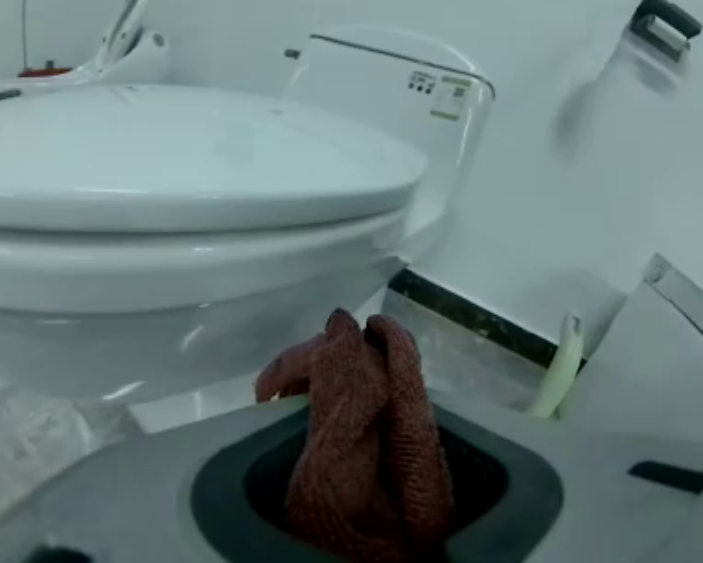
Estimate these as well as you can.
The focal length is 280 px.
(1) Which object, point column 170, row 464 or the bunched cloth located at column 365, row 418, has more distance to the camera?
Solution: The bunched cloth located at column 365, row 418
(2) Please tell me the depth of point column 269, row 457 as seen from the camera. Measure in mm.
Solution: 68 mm
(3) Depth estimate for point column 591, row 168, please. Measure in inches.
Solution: 21.9 in
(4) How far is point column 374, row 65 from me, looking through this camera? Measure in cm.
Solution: 40.8 cm
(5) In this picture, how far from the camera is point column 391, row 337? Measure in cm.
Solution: 10.3 cm
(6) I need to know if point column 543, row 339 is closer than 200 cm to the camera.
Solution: Yes
